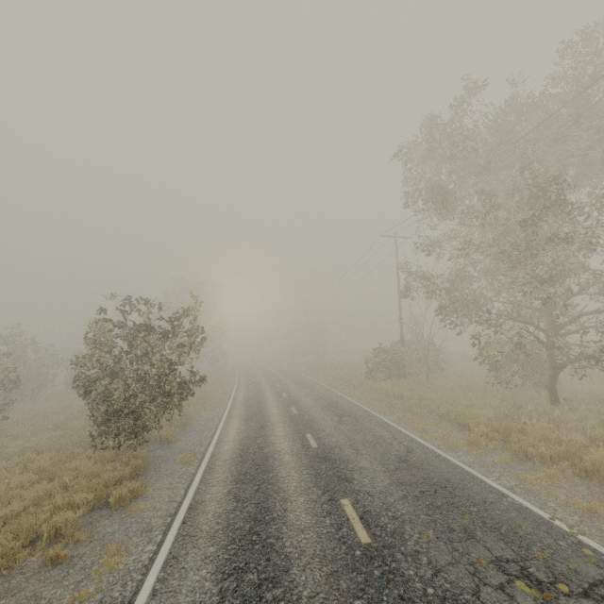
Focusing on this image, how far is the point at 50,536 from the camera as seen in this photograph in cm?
648

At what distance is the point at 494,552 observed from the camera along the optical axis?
4859mm

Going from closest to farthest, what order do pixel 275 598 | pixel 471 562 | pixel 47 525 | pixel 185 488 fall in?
pixel 275 598
pixel 471 562
pixel 47 525
pixel 185 488

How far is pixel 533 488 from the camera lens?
7.14 metres

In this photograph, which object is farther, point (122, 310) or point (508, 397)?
point (508, 397)

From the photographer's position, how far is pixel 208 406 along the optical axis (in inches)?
778

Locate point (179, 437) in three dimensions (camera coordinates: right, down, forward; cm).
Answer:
(-544, 603, 1345)

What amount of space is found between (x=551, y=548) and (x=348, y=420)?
8.66 m

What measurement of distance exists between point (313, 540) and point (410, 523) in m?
1.86

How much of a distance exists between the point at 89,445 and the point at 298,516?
406 inches

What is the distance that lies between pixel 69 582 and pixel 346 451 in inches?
274

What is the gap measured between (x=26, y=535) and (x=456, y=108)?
64.3 feet

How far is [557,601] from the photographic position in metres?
3.93

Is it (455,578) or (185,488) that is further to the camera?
(185,488)

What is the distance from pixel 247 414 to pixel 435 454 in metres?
9.70

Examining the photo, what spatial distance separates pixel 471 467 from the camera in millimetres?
8336

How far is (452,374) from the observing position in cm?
2534

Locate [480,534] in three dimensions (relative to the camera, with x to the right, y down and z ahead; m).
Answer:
(3.15, 4.09, 5.31)

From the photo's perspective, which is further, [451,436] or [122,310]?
[122,310]

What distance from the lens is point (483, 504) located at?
627 centimetres

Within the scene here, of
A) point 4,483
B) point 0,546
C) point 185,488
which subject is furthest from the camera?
point 4,483

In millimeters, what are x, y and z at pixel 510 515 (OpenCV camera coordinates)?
(4029, 4139, 5848)

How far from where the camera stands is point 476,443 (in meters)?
9.90
